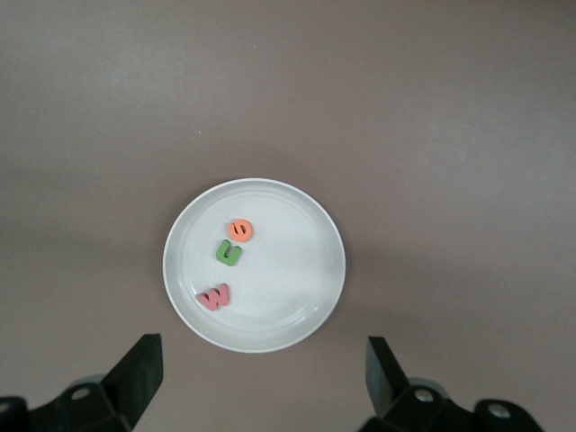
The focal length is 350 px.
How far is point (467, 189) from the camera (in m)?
0.400
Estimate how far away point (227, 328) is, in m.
0.408
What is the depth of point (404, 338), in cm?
42.7
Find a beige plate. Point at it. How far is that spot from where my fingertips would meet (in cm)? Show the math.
Where the fingertips would meet: at (267, 344), depth ≈ 16.4 cm
Beige plate: at (288, 269), depth ≈ 40.1 cm
Forward = object depth − fingertip depth = 40.1 − 16.4 = 23.7 cm
Right of the fingertips ≈ 0.9 cm
Down from the fingertips ≈ 0.0 cm
Straight-line distance = √(forward² + right² + down²) = √(23.7² + 0.9² + 0.0²) = 23.7 cm
